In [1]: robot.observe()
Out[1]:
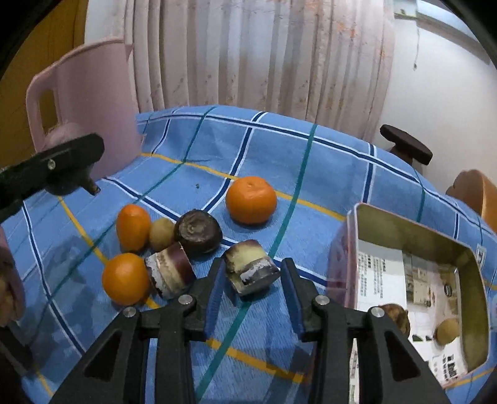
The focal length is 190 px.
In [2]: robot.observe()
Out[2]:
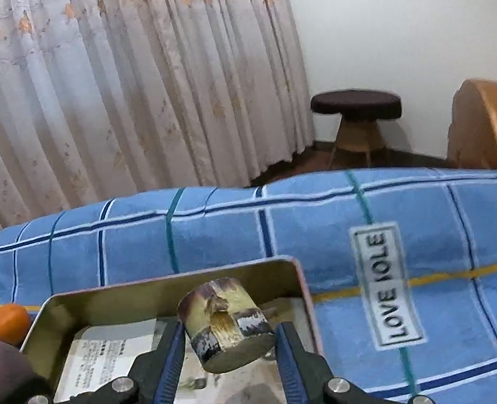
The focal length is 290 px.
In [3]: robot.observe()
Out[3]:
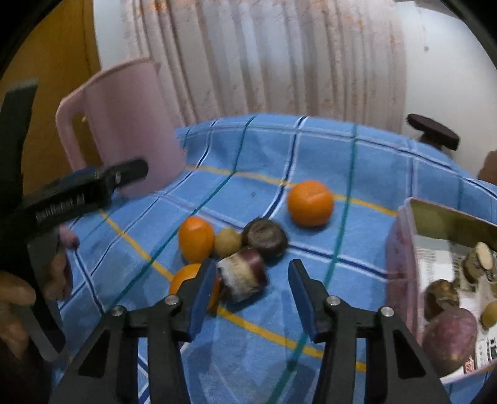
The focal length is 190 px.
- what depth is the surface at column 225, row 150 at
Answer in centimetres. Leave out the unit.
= 28.3
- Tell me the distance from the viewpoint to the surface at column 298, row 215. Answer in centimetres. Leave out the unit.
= 17.2
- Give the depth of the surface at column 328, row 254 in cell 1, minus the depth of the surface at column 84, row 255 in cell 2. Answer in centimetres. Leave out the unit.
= -8.4
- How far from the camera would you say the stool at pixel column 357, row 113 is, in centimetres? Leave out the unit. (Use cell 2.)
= 166.0
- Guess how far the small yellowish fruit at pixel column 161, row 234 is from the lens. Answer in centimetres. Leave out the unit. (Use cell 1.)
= 14.1
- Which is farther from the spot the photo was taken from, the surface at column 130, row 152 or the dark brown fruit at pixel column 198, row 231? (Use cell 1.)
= surface at column 130, row 152
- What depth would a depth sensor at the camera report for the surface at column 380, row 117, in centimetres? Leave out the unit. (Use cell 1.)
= 167.6
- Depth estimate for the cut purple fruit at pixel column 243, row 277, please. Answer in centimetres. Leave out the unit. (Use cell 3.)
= 11.9
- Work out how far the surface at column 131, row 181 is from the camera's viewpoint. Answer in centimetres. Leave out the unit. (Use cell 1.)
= 21.8
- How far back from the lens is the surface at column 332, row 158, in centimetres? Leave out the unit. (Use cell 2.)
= 193.4
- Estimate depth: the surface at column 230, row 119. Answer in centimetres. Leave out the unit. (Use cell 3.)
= 30.4
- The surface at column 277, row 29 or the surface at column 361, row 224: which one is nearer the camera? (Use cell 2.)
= surface at column 361, row 224
